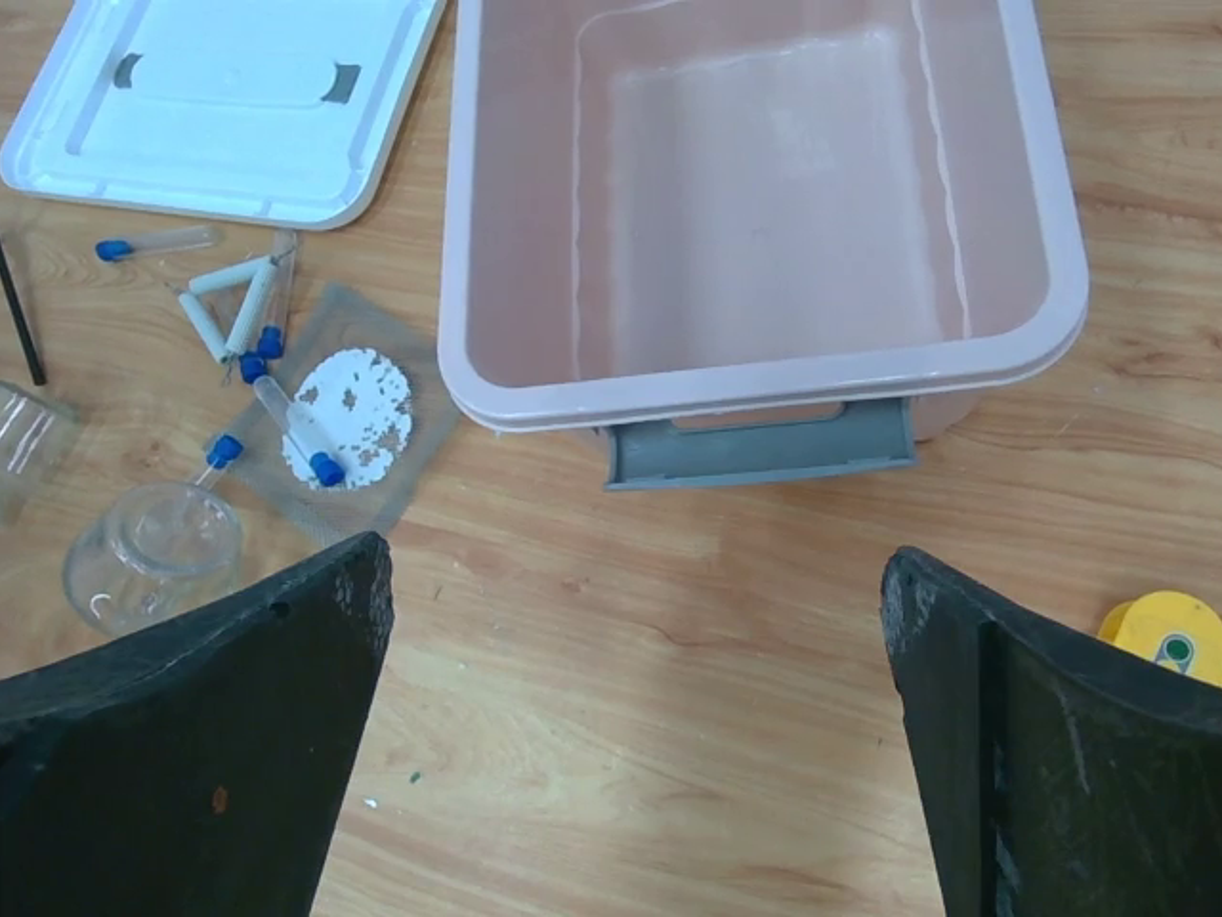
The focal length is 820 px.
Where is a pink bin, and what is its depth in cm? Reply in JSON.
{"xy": [762, 230], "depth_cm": 43.6}
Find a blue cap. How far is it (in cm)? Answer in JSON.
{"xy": [329, 472], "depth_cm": 43.8}
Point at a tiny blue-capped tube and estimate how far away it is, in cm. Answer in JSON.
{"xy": [195, 237], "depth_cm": 51.7}
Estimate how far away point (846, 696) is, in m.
0.363
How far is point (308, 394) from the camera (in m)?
0.466
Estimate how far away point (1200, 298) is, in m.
0.381
